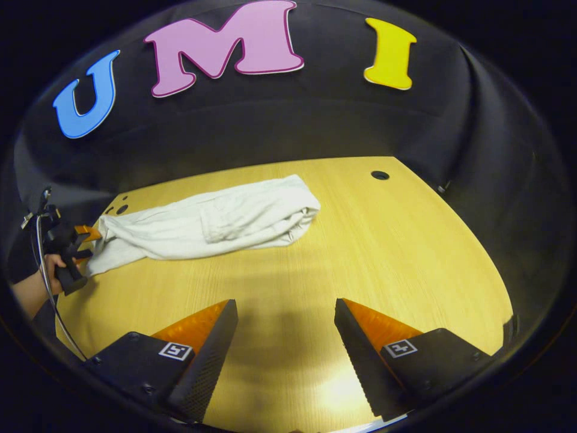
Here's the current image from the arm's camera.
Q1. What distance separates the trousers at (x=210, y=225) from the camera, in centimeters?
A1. 35.4 cm.

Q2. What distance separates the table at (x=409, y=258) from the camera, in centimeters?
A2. 28.6 cm.

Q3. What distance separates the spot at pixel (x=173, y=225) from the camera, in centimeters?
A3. 38.6 cm.

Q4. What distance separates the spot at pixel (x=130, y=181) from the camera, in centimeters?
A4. 51.0 cm.

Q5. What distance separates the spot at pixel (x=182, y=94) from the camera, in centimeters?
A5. 33.4 cm.

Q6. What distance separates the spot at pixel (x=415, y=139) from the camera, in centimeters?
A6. 50.3 cm.

